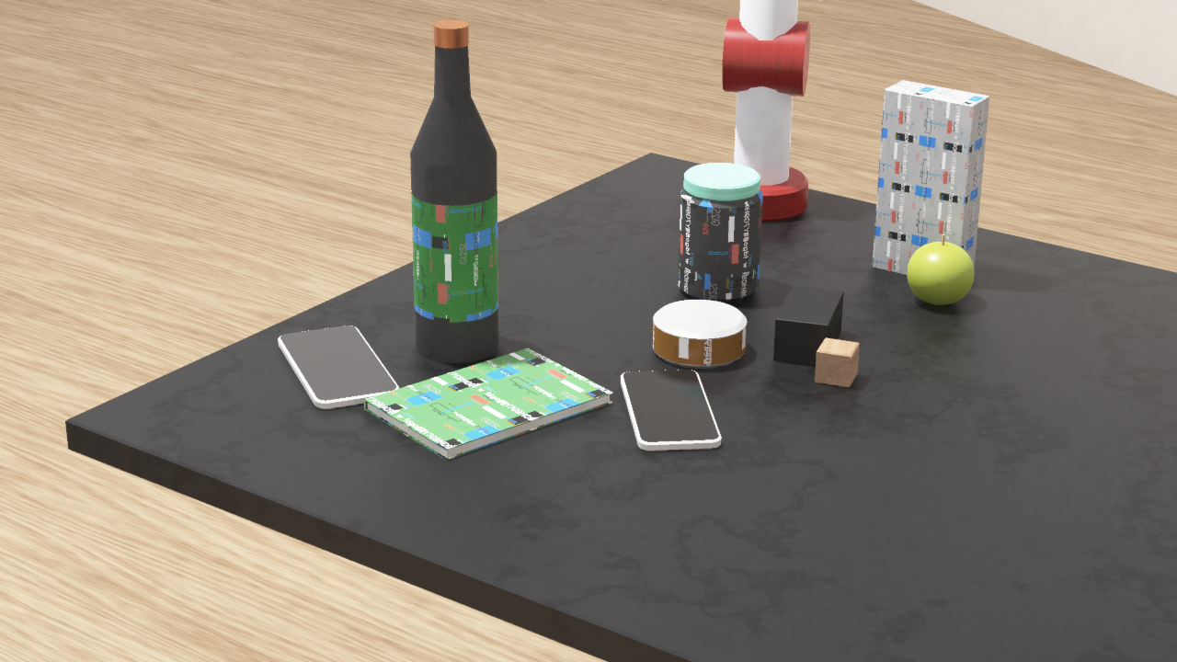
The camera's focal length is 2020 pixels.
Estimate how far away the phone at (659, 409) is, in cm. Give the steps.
Real size: about 6.9 cm
Endpoints: (629, 411), (710, 408)
Apparent size = sqrt((710 - 629)^2 + (411 - 408)^2) = 81 px
Distance from the camera = focal length * real size / apparent size = 2020 * 6.9 / 81 = 172.1 cm
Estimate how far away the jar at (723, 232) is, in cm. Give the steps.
Real size: about 7.8 cm
Endpoints: (679, 230), (761, 234)
Apparent size = sqrt((761 - 679)^2 + (234 - 230)^2) = 82 px
Distance from the camera = focal length * real size / apparent size = 2020 * 7.8 / 82 = 192.1 cm
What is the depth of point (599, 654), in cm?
142.1
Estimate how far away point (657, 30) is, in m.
5.356
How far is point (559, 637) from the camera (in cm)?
143.9
